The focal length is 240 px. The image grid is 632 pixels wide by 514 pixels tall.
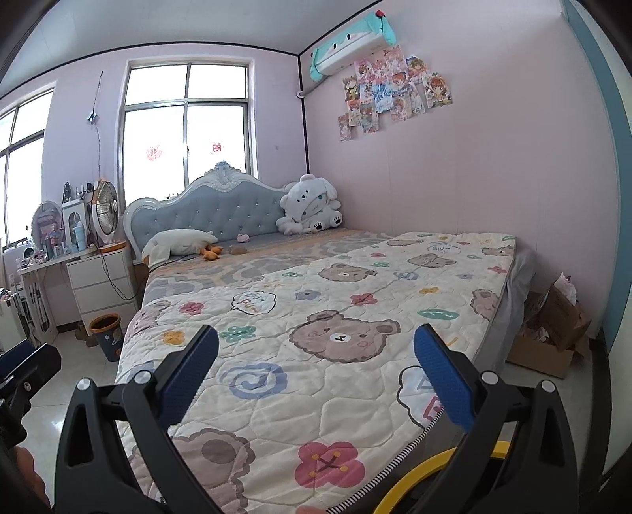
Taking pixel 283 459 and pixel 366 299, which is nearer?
pixel 283 459

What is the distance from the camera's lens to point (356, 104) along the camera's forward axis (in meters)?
1.943

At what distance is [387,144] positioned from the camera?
182.8 cm

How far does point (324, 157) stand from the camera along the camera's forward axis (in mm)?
2531

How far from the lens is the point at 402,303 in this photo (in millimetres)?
641

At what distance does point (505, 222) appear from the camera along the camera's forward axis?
3.903 ft

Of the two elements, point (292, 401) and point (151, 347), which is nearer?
point (292, 401)

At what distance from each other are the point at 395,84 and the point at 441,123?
547mm

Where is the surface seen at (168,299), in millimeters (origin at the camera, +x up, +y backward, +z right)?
(-148, -717, -516)

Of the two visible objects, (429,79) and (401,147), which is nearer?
(429,79)

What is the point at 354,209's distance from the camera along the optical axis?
2323 millimetres

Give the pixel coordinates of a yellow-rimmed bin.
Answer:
(427, 475)

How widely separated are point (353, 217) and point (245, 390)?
2153 mm

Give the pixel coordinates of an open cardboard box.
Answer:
(549, 332)

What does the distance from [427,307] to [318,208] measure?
6.347ft

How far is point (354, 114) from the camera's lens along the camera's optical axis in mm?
1995

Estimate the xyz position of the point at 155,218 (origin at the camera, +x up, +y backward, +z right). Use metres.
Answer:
(0.340, -1.782, -1.439)

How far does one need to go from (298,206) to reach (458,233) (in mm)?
1489

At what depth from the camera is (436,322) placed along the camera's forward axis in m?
0.506
